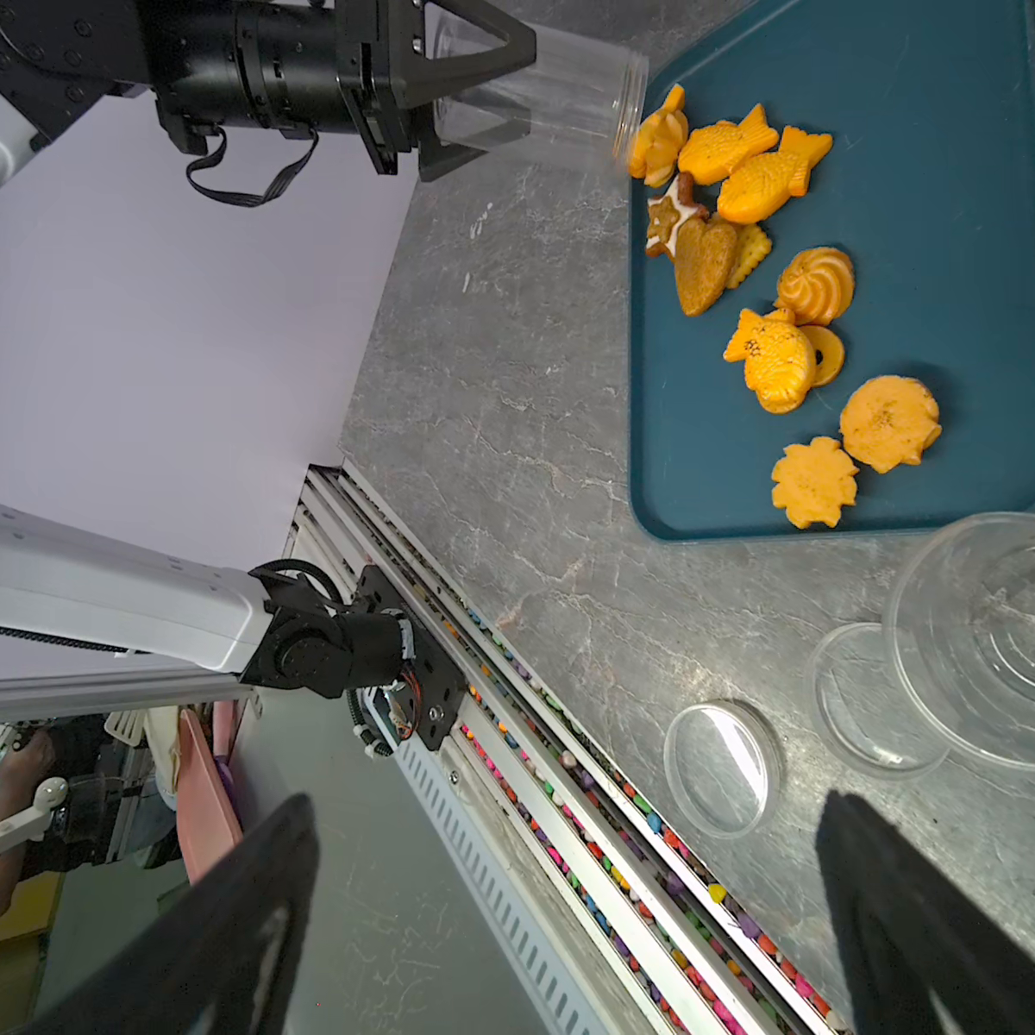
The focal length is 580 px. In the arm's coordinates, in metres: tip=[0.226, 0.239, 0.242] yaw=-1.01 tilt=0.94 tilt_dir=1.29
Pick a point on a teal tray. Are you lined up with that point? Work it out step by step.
Teal tray: pixel (944, 134)
Spot straight below the gripper: (917, 699)
Offset right in the image ≈ 0.036 m
Offset up in the image ≈ 0.250 m
Image right, in the arm's axes = (cos(yaw), sin(yaw)) = (cos(-1.01), sin(-1.01)) = (0.532, -0.847)
Image up, in the arm's axes = (-sin(yaw), cos(yaw)) = (0.847, 0.532)
Move = offset right × image right + offset up × image up = 0.036 × (0.532, -0.847) + 0.250 × (0.847, 0.532) = (0.231, 0.103) m
Goal = tip + move = (0.226, 0.239) + (0.231, 0.103) = (0.457, 0.342) m
Length of the move = √(0.231² + 0.103²) = 0.253 m
Lined up (within 0.02 m)? 0.253 ≥ 0.02, so no
